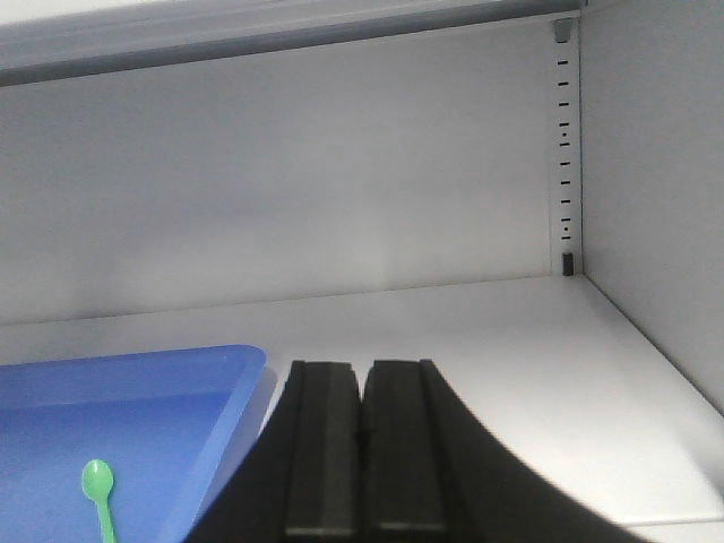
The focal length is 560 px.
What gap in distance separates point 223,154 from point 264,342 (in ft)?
0.685

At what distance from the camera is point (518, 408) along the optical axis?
0.380 metres

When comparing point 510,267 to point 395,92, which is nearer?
point 395,92

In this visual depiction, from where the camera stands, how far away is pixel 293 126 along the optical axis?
1.918 ft

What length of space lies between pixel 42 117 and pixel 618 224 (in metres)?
0.587

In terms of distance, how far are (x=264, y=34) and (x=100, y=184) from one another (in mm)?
272

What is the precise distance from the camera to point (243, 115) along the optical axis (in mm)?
585

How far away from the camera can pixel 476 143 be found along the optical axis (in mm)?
576

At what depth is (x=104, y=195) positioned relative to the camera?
0.622 metres

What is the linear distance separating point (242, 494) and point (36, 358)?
0.590 m

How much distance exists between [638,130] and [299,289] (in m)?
0.375

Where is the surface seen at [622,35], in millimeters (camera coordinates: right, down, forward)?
(204, -171, 441)

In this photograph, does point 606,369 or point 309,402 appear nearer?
point 309,402

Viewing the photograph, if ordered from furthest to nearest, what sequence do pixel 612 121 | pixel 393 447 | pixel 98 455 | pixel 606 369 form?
1. pixel 612 121
2. pixel 606 369
3. pixel 98 455
4. pixel 393 447

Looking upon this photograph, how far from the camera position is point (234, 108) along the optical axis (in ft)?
1.915

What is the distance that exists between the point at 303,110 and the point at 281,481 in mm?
536

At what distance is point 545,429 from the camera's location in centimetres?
35.5

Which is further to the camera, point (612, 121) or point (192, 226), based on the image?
point (192, 226)

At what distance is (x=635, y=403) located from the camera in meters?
0.369

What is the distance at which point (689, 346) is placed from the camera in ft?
1.265

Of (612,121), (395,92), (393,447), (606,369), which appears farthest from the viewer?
(395,92)

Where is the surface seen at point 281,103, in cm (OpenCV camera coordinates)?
(-8.3, -15.5, 57.9)

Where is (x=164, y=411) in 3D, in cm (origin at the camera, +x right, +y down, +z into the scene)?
(-14.8, 11.8, 42.3)
